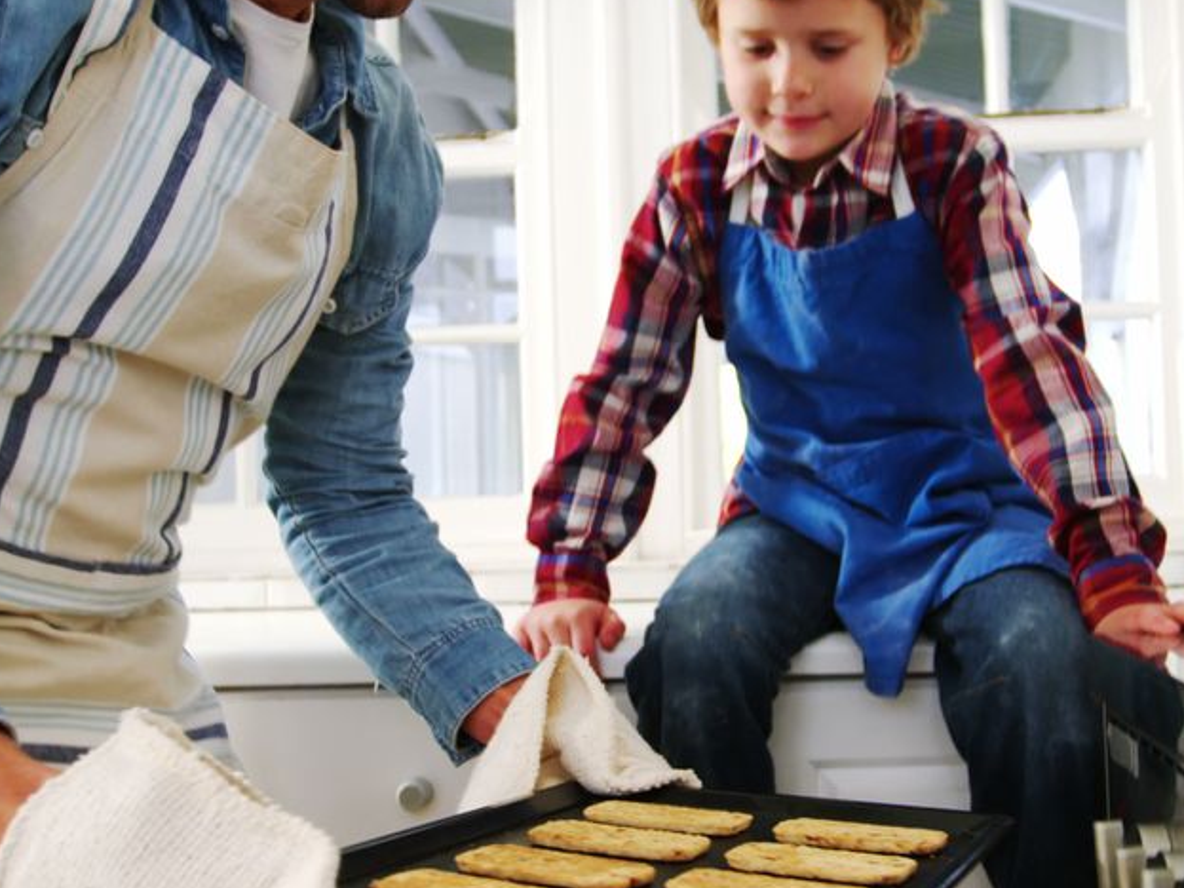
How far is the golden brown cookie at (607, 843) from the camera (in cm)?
71.5
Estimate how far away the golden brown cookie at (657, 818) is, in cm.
75.6
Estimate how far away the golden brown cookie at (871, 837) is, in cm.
68.3
